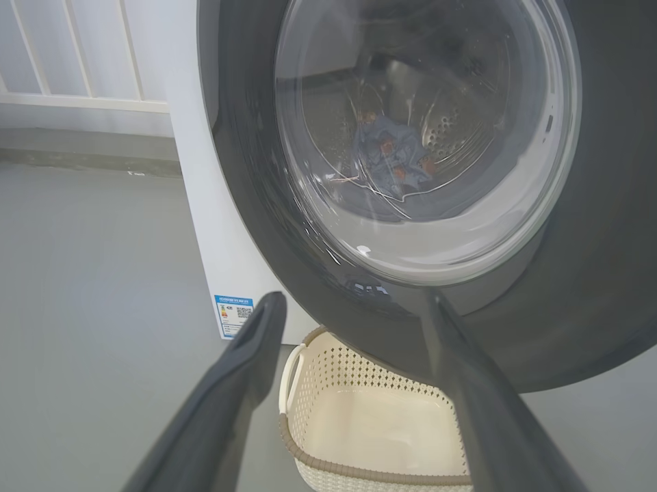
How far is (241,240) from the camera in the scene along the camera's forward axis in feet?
1.71

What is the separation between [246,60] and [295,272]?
249mm

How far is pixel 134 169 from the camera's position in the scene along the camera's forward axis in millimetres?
1271

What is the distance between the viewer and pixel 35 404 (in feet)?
1.85

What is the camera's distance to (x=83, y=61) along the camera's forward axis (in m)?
1.08

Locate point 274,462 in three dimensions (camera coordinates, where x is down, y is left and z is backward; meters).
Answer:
(0.312, 0.076, -0.492)

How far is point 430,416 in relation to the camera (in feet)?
1.82

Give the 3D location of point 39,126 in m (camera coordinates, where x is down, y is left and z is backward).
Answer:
(-0.457, 1.095, -1.326)

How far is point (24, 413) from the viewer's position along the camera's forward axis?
0.55 metres

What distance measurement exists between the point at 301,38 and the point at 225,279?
0.38 m

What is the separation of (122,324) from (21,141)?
3.414 feet

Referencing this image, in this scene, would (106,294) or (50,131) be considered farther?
(50,131)

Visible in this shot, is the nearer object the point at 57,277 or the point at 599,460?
the point at 599,460

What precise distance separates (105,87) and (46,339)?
84.9 centimetres

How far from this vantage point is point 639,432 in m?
0.50

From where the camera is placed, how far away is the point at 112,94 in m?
1.14

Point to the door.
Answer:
(642, 225)

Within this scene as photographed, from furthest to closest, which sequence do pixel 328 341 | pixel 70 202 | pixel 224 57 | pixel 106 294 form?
pixel 70 202
pixel 106 294
pixel 328 341
pixel 224 57
